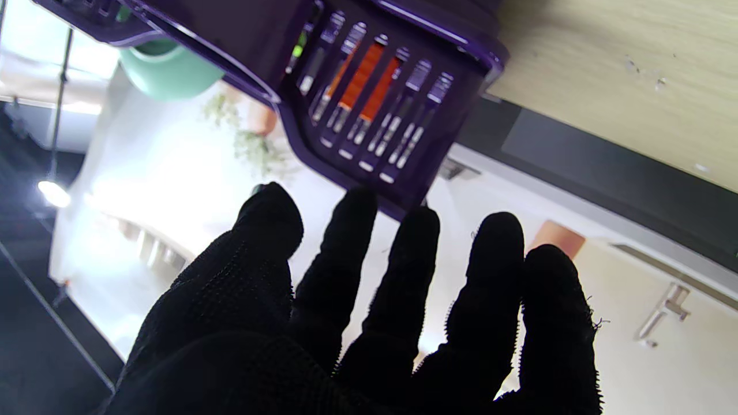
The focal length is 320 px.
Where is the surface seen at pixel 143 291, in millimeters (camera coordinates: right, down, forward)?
(-731, 271, 987)

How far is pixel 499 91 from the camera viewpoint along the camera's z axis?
1.692 feet

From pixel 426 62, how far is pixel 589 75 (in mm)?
197

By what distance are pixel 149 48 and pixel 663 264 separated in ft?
2.399

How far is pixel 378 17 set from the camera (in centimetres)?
25.7

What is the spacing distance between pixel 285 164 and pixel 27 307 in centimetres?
276.5

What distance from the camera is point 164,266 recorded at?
96.2 cm

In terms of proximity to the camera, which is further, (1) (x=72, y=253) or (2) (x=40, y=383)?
(2) (x=40, y=383)

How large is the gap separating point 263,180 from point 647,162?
80.8 centimetres

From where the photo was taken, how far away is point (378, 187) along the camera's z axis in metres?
0.269

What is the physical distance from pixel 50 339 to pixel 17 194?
5.152 feet

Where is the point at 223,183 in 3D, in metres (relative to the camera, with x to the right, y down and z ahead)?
(-0.416, -0.067, 0.886)

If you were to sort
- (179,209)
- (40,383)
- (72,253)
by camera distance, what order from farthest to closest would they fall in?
(40,383)
(72,253)
(179,209)

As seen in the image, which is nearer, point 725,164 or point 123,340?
point 725,164

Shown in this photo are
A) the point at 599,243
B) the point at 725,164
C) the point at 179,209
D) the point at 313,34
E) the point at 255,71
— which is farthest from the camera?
the point at 179,209

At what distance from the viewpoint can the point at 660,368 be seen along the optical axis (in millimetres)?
489

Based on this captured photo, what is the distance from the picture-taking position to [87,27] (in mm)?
276

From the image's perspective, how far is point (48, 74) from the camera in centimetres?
220.5

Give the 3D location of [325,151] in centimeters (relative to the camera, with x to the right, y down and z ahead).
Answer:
(-3.7, -4.8, 27.0)

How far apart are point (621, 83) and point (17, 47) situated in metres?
3.264

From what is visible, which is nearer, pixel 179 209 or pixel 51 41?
pixel 179 209

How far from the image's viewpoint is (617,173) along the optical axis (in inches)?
20.64

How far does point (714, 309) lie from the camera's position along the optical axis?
470 mm
